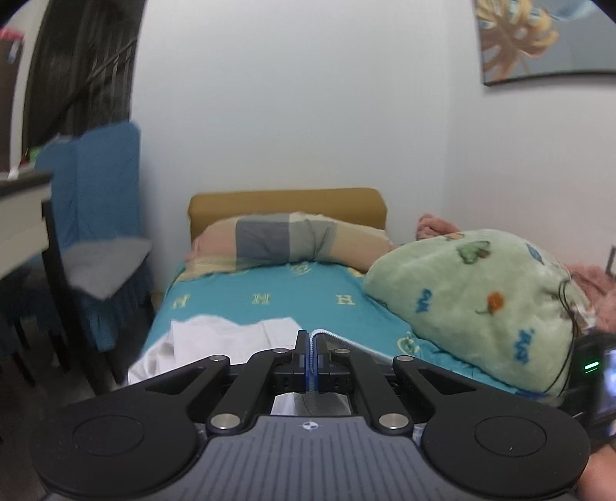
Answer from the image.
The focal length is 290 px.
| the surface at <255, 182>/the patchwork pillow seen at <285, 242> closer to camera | the patchwork pillow seen at <285, 242> |
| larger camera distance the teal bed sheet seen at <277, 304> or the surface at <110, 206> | the surface at <110, 206> |
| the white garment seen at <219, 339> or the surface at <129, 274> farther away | the surface at <129, 274> |
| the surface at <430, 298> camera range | 0.55 metres |
